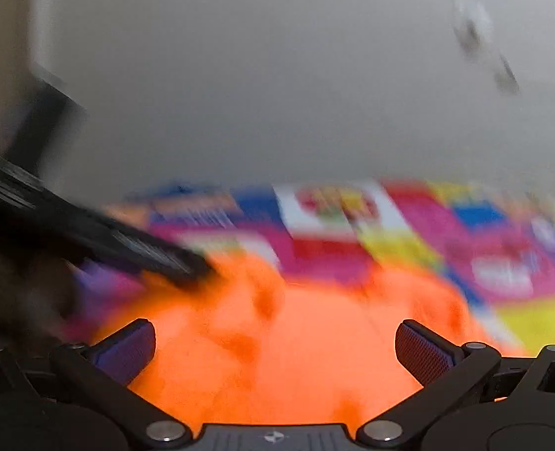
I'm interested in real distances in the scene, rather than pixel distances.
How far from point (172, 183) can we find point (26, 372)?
1.121 m

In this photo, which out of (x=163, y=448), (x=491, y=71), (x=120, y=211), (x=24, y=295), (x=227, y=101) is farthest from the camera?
(x=227, y=101)

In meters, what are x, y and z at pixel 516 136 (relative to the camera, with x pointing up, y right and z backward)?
(0.232, 0.609, -0.772)

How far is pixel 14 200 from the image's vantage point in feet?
0.457

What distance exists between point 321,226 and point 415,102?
1.788ft

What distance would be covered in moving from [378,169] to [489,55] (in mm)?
431

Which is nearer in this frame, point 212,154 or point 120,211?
point 120,211

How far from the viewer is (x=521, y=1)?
636mm

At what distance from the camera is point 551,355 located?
0.073m

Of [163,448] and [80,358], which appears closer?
[163,448]

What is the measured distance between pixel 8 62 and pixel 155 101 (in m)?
0.615

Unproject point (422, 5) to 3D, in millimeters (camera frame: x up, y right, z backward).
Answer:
(549, 357, -738)

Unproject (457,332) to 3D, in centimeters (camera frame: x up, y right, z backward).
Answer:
(-8.2, 13.9, -24.9)

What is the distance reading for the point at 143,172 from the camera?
1.159m

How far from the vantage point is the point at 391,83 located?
84.2 centimetres

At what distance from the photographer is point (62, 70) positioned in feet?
3.629

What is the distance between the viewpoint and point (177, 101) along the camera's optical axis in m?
1.027

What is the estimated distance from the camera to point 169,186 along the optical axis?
114.8 centimetres

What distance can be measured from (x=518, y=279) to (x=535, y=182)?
1.932 feet

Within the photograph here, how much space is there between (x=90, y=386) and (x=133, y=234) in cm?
12.3

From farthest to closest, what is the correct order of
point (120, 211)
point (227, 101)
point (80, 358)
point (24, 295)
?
1. point (227, 101)
2. point (120, 211)
3. point (24, 295)
4. point (80, 358)

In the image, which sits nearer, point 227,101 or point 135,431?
point 135,431

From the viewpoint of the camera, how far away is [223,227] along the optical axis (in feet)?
1.557
